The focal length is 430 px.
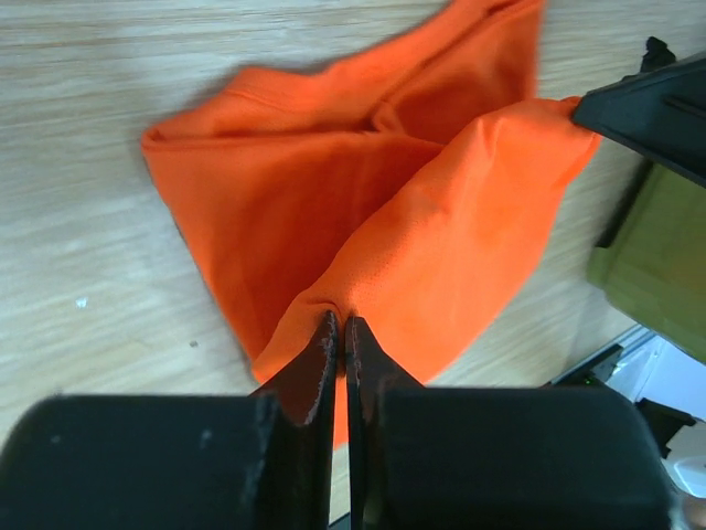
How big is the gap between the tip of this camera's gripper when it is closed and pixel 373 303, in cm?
1.2

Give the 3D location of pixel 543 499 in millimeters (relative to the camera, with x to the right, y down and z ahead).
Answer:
(13, 16, 29)

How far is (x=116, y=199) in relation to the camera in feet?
0.569

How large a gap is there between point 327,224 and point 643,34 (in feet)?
0.942

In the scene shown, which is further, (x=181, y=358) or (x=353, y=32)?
(x=181, y=358)

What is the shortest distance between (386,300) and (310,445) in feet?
0.381

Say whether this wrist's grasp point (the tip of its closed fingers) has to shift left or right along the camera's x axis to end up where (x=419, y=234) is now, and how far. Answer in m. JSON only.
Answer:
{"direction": "right", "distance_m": 0.028}

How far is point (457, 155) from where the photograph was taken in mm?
185

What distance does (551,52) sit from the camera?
27.0 centimetres

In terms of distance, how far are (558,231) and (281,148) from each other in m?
0.288

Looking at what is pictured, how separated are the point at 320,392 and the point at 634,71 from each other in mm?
376

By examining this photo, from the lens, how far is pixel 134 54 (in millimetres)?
154

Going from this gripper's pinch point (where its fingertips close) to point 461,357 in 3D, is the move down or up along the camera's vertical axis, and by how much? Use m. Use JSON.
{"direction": "down", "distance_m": 0.062}

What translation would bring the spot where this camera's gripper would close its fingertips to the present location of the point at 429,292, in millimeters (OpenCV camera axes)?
(37, -7, 44)

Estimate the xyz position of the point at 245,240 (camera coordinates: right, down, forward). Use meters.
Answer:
(-0.050, -0.013, 0.201)

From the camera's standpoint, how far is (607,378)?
642mm

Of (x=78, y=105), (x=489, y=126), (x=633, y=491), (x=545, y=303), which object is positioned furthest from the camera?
(x=545, y=303)

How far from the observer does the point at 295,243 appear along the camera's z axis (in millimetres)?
212

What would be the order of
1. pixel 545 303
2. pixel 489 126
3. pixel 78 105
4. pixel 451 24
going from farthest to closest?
pixel 545 303 → pixel 451 24 → pixel 489 126 → pixel 78 105

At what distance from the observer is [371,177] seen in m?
0.215

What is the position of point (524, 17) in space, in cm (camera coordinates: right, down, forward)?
(9.1, -13.4, 22.9)

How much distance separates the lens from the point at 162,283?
7.91 inches

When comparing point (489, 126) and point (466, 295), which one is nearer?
point (489, 126)

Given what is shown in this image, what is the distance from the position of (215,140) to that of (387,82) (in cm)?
8.9

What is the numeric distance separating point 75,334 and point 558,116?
245 mm

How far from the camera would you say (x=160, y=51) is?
0.158 meters

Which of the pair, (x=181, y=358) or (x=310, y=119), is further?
(x=181, y=358)
